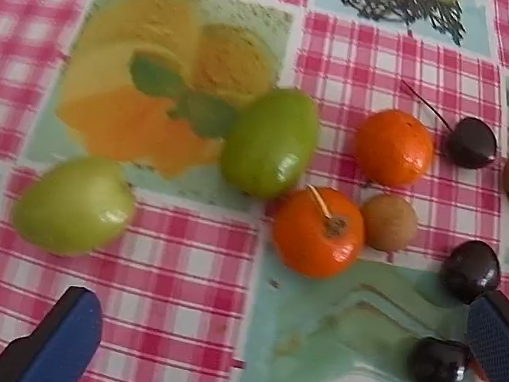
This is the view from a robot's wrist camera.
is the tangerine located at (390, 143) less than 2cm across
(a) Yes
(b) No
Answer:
b
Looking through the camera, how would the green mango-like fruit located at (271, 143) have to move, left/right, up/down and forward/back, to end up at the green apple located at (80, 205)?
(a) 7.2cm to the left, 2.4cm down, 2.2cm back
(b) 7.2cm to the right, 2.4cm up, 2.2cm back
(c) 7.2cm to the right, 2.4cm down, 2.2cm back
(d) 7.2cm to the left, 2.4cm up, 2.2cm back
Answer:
a
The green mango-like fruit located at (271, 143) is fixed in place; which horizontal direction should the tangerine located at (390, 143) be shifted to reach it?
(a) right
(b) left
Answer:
b
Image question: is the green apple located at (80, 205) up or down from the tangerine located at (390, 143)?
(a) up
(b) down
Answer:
b
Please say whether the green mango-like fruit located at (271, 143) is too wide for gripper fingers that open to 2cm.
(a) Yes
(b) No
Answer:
a
